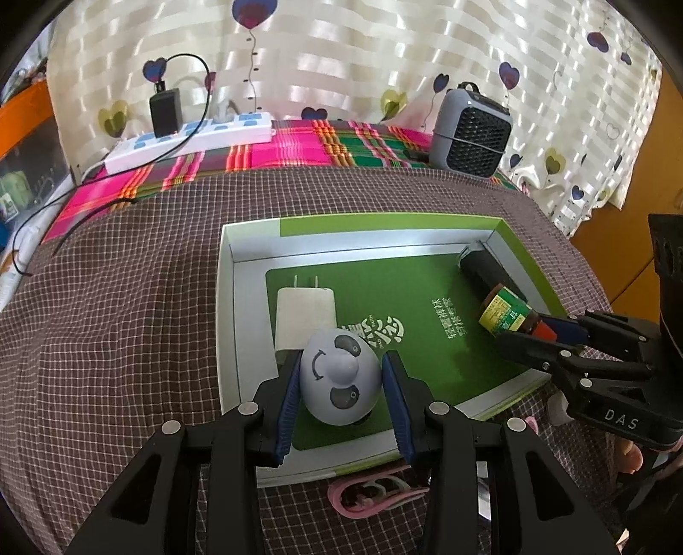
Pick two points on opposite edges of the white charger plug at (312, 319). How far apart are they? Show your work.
True size ≈ 3.1 cm
Edge pixels: (275, 319), (336, 319)
Size in the image = 336 − 275 = 61 px
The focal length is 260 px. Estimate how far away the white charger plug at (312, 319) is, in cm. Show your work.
Distance = focal length × true size / size in the image = 260 × 3.1 / 61 = 13.2 cm
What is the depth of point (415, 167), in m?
0.314
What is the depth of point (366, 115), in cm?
39.7
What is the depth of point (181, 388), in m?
0.118
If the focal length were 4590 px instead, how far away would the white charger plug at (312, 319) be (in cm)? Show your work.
Distance = focal length × true size / size in the image = 4590 × 3.1 / 61 = 233.3 cm
